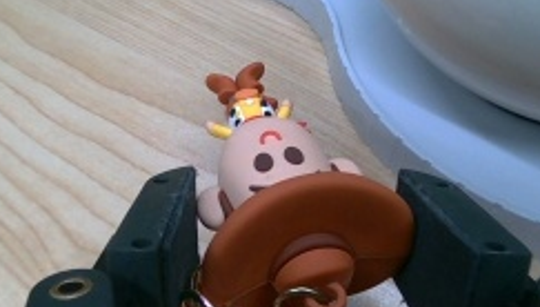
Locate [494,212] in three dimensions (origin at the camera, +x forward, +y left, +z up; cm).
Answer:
(12.2, -5.6, -1.5)

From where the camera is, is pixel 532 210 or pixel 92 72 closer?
pixel 532 210

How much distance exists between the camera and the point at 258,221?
7.6cm

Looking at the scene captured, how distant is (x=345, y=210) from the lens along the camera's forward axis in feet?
0.26

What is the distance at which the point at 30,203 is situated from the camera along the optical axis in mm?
145

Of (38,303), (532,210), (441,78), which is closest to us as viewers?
(38,303)

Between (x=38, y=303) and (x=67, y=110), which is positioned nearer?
(x=38, y=303)

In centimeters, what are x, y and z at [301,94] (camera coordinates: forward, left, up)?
(16.3, -1.0, 1.9)

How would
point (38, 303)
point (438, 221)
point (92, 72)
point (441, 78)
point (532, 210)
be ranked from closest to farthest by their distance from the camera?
point (38, 303) < point (438, 221) < point (532, 210) < point (441, 78) < point (92, 72)

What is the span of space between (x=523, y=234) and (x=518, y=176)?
1.5 centimetres

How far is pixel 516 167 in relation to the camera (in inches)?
4.98

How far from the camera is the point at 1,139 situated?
16.1 cm

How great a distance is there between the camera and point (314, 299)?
77 mm

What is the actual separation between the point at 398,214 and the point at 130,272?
46 millimetres

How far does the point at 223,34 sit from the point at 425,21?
0.09 m

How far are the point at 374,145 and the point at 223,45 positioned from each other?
0.07 m

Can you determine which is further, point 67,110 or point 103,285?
point 67,110

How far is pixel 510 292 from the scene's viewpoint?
70 mm

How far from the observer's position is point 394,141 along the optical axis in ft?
0.45

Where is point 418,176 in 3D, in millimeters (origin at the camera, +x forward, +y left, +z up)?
(99, -30, -5)

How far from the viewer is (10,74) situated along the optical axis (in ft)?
0.59

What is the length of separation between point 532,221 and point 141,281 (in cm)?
9.5

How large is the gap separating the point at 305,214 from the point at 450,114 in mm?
79
